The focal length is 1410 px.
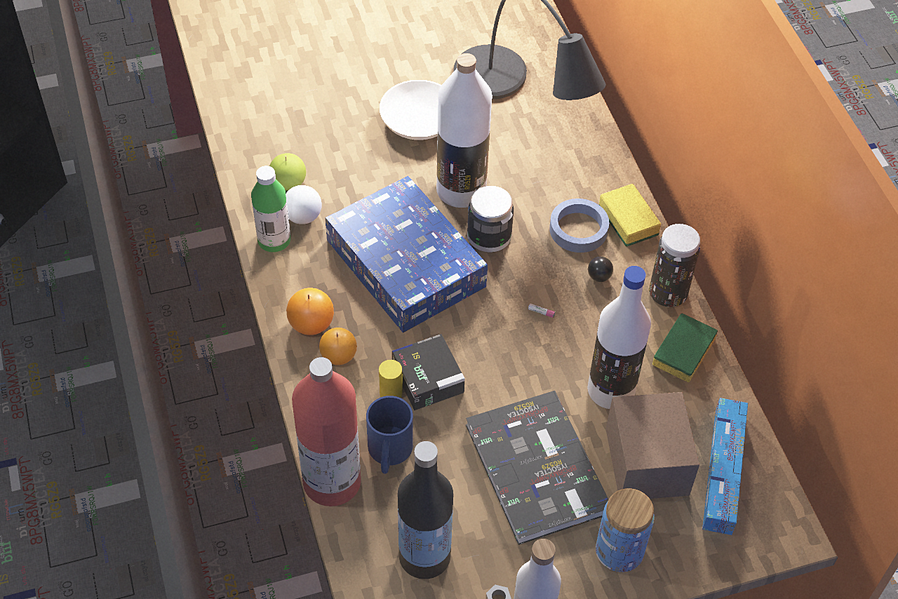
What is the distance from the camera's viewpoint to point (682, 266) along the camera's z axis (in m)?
2.25

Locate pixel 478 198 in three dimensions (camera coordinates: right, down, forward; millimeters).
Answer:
(50, -169, 2351)

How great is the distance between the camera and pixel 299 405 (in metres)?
1.93

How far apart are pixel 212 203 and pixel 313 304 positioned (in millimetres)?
1509

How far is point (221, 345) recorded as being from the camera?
341.3 cm

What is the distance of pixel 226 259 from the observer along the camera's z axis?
3569mm

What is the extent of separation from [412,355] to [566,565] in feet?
1.35

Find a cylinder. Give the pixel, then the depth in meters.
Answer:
[390, 379], 2.166 meters

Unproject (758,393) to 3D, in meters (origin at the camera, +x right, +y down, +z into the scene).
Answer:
(0.546, 0.165, 2.488)

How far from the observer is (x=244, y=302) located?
11.450 ft

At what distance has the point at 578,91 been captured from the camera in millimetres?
2312

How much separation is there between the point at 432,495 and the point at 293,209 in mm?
698

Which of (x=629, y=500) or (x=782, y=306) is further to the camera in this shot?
(x=782, y=306)

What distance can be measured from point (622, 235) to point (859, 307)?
48.6 centimetres

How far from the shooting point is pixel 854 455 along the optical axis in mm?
2177

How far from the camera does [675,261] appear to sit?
2.24 metres

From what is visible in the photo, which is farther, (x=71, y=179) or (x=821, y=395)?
(x=71, y=179)

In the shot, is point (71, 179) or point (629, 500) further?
point (71, 179)
